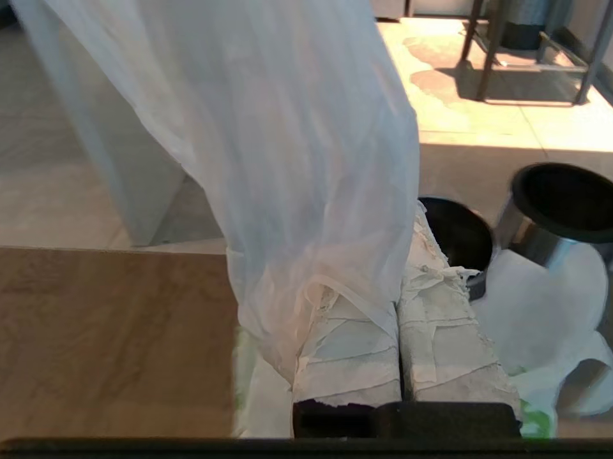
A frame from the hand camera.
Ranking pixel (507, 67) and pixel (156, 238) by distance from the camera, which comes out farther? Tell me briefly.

Probably pixel (507, 67).

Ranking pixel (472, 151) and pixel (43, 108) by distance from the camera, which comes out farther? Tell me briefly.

Probably pixel (43, 108).

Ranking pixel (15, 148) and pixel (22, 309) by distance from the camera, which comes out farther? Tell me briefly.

Probably pixel (15, 148).

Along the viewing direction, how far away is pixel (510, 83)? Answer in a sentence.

It's roughly 1.66 m from the lens.

